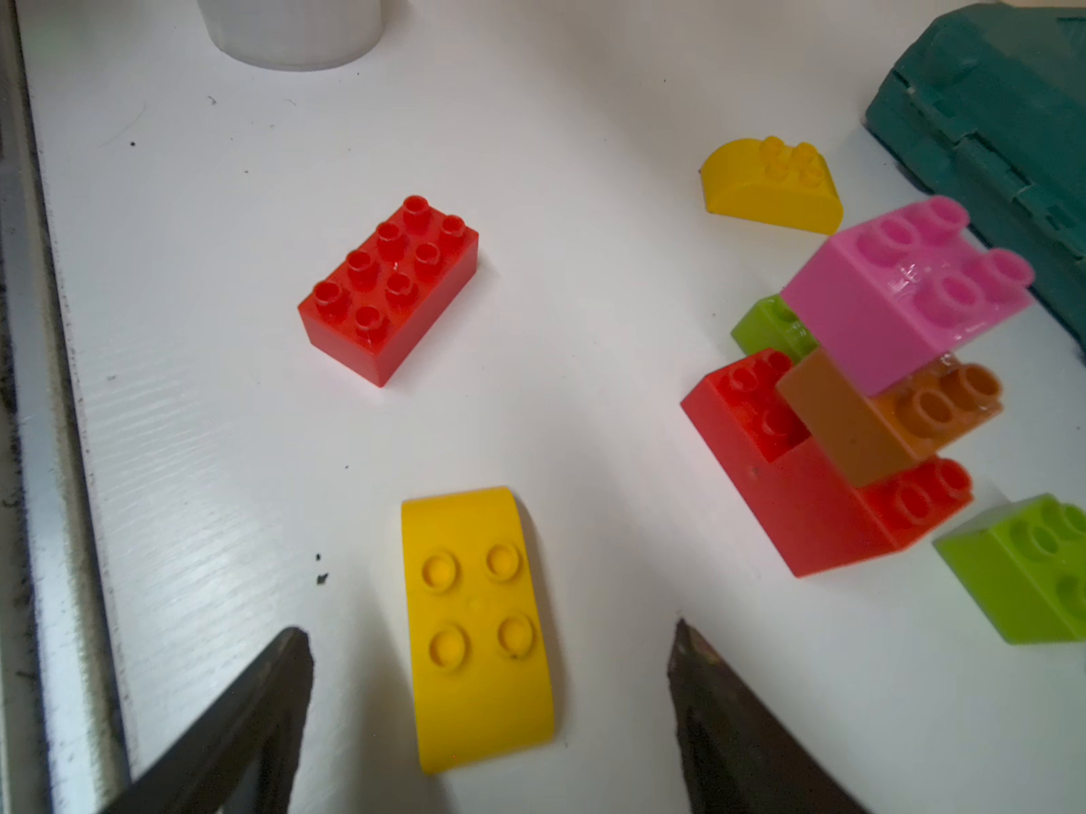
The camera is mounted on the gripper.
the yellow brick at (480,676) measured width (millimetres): 31
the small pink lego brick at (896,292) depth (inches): 3.8
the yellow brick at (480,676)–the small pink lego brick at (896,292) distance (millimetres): 120
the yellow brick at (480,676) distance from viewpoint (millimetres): 106
